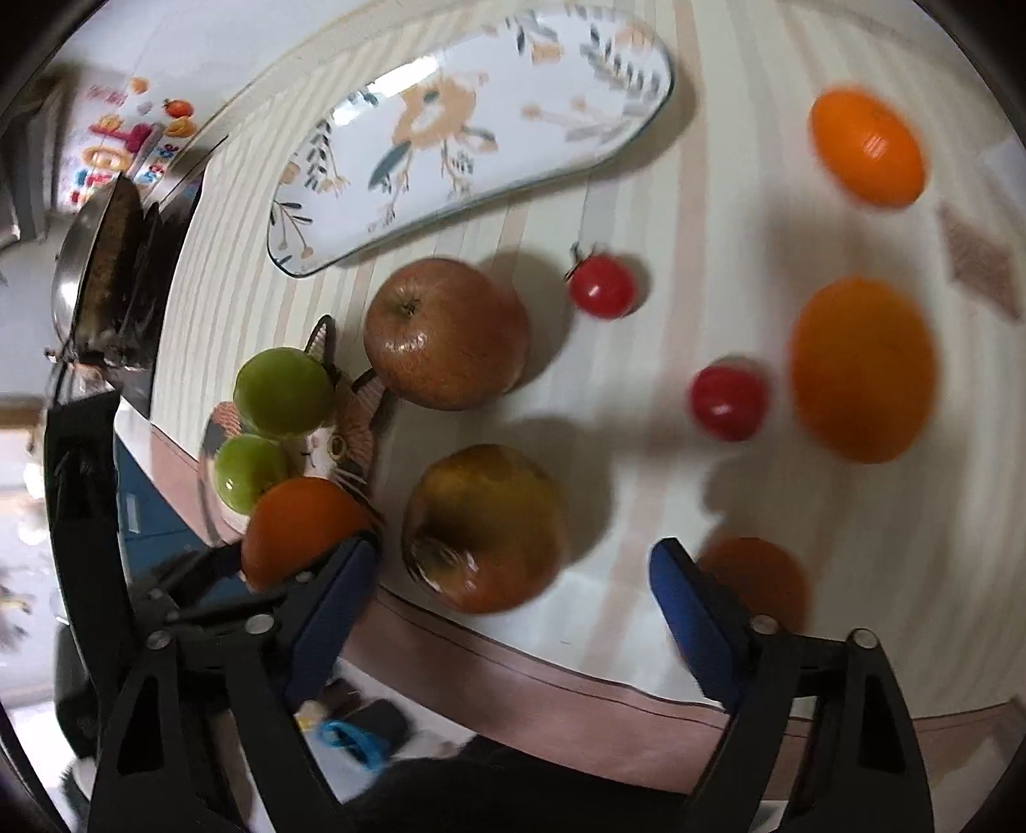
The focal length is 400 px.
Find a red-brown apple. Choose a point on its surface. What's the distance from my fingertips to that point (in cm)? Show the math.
Where the fingertips would meet: pixel (513, 545), depth ≈ 12.9 cm
Red-brown apple: pixel (446, 332), depth ≈ 12.9 cm
Forward = object depth − fingertip depth = 12.9 − 12.9 = 0.0 cm
Right of the fingertips ≈ -2.3 cm
Down from the fingertips ≈ -7.1 cm
Straight-line distance = √(forward² + right² + down²) = √(0.0² + (-2.3)² + (-7.1)²) = 7.5 cm
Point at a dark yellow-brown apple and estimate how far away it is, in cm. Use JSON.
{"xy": [485, 528], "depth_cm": 12.7}
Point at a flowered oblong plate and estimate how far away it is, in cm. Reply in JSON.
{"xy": [461, 140], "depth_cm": 18.2}
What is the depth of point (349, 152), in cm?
21.8
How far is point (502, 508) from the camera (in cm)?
12.9
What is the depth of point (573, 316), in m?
0.167
